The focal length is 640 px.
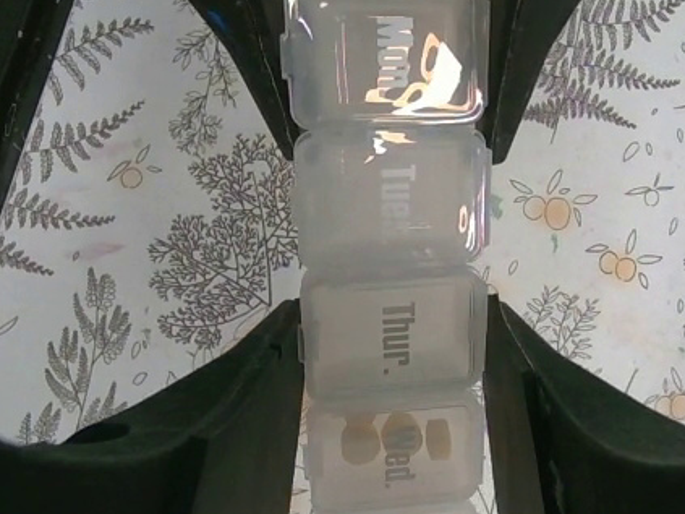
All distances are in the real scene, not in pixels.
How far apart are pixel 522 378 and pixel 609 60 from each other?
0.646 feet

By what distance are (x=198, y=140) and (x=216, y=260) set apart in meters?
0.044

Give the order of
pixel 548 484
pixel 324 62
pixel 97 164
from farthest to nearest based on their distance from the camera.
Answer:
1. pixel 97 164
2. pixel 324 62
3. pixel 548 484

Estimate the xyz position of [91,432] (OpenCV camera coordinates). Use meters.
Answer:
(-0.030, 0.021, 0.080)

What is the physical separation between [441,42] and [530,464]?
0.077m

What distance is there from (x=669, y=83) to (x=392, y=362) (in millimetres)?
193

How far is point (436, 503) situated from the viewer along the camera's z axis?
145mm

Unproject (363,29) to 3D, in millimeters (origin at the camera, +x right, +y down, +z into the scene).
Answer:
(4, -43, 118)

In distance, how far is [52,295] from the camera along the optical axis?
23.3 cm

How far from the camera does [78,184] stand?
0.234m

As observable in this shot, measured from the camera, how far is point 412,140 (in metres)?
0.125

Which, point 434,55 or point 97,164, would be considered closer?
point 434,55

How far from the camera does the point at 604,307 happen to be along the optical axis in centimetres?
24.7

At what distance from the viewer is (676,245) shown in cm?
24.9

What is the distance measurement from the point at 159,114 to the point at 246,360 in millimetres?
154

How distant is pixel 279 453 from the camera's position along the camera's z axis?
115 millimetres

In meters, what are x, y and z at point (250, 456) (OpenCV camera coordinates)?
(-0.013, 0.028, 0.094)

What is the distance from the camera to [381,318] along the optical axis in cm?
13.3

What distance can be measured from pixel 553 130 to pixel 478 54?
0.455ft

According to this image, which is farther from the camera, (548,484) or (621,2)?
(621,2)

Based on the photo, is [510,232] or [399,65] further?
[510,232]

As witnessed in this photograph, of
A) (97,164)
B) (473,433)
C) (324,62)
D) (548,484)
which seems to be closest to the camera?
(548,484)

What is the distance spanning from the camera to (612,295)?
247 mm
